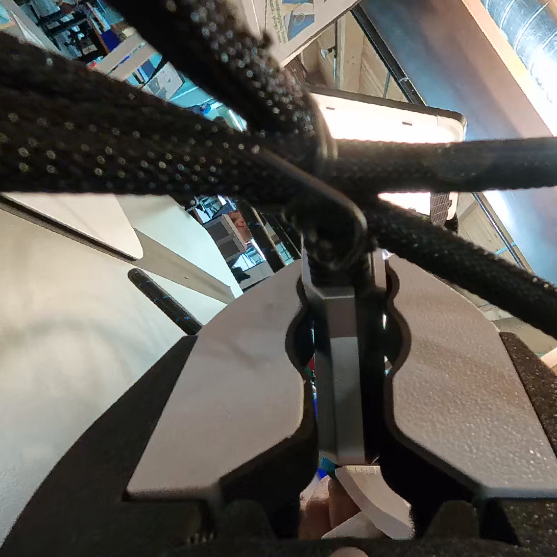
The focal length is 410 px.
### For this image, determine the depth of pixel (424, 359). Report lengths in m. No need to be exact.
0.08

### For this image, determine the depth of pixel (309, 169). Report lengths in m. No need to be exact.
0.07

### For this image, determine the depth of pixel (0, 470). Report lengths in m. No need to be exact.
0.12

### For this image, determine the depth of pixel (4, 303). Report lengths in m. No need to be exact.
0.17

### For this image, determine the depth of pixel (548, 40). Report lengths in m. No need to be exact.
1.61

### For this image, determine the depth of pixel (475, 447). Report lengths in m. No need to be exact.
0.06

